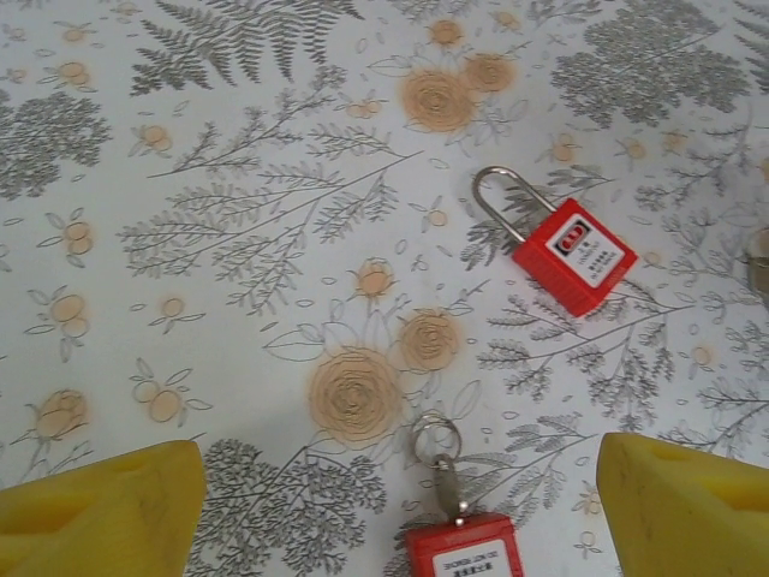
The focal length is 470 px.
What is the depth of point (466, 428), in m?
0.203
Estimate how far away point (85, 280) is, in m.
0.204
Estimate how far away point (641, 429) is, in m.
0.214
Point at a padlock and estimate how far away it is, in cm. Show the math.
Position in the image: (572, 255)
Endpoints: (517, 262), (572, 200)
Apparent size = sqrt((572 - 517)**2 + (262 - 200)**2) = 83 px
Actual size ~ 4.1 cm
Depth = focal length * actual size / apparent size = 470 * 4.1 / 83 = 23.2 cm
